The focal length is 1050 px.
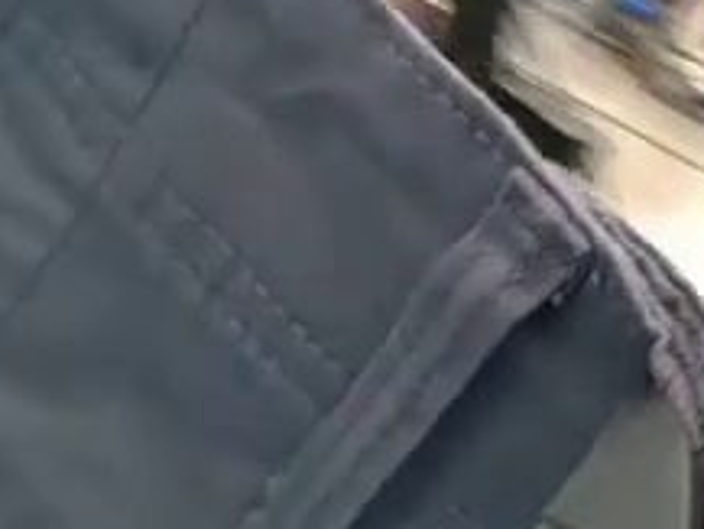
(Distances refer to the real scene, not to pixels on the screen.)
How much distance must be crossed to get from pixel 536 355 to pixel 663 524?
4.5 cm

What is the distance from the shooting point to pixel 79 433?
14.9cm

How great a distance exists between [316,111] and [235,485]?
4.7 cm

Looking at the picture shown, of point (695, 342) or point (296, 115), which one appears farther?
point (296, 115)

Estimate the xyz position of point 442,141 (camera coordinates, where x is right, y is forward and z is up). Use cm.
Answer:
(1.1, 11.9, 1.4)

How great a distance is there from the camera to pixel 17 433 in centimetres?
15.3

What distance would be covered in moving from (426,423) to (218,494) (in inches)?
1.29

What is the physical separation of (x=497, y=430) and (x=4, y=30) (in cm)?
9.0

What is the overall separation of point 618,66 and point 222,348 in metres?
5.270

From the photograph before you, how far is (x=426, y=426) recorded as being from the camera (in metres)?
0.118

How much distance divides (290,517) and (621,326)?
4.9cm

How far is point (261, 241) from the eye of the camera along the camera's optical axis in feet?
0.439

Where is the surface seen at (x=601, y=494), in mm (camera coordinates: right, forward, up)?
(18, 74, -16)

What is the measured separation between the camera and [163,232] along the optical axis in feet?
0.465

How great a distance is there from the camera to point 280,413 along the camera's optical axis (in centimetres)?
13.2

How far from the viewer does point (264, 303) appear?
13.3 cm

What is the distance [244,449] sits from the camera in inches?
5.33

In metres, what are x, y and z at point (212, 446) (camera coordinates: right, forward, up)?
(-0.016, 0.138, -0.023)

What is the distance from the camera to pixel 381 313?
0.408 ft
